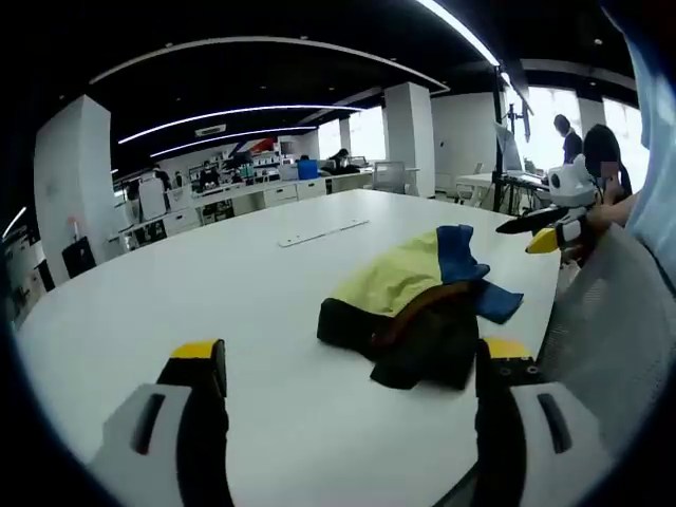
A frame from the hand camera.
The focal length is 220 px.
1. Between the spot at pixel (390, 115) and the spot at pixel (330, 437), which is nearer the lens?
the spot at pixel (330, 437)
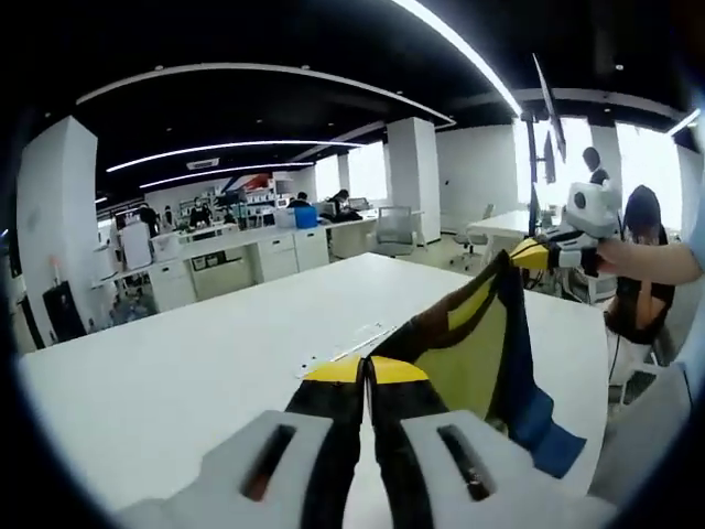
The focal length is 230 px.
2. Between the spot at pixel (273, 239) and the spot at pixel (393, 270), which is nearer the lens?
the spot at pixel (393, 270)
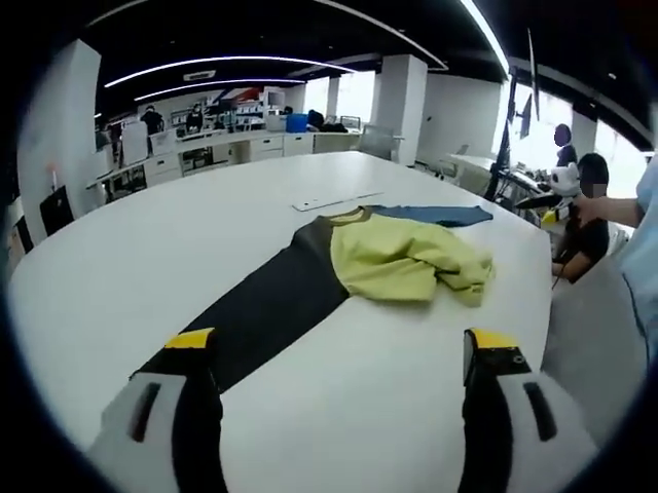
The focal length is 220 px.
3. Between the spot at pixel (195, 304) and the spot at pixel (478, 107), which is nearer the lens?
the spot at pixel (195, 304)
